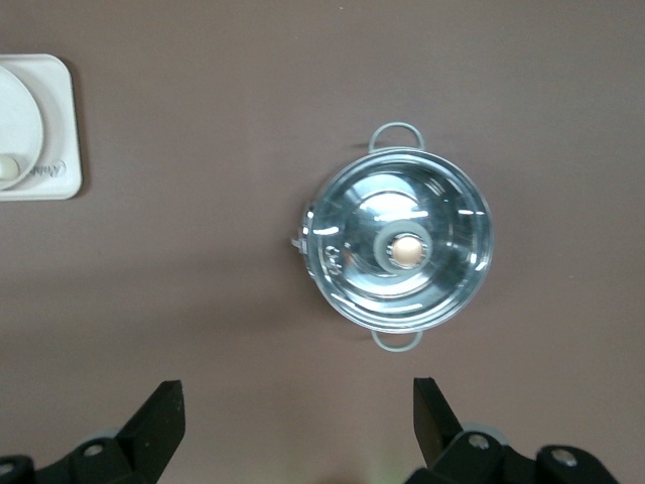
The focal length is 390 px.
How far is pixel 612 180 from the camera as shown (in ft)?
2.014

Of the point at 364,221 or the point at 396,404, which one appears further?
the point at 396,404

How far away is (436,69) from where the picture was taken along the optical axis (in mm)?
595

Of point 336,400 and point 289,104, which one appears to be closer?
point 289,104

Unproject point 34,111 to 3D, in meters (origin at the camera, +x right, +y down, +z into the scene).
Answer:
(-0.458, -0.209, 0.610)

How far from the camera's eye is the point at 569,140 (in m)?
0.606

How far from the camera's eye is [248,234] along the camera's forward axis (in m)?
0.636

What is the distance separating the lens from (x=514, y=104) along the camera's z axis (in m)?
0.600

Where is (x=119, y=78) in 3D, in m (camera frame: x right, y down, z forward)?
(-0.322, -0.259, 0.605)

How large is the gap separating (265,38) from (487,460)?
63.1cm

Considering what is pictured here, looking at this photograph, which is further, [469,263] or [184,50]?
[184,50]

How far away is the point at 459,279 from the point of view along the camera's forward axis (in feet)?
1.830

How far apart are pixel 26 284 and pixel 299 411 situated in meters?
0.514

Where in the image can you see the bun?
[9, 166]

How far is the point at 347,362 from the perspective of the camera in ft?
2.180

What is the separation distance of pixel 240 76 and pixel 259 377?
495 millimetres

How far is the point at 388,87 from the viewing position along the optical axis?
1.967ft

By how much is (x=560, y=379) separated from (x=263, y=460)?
0.538 metres
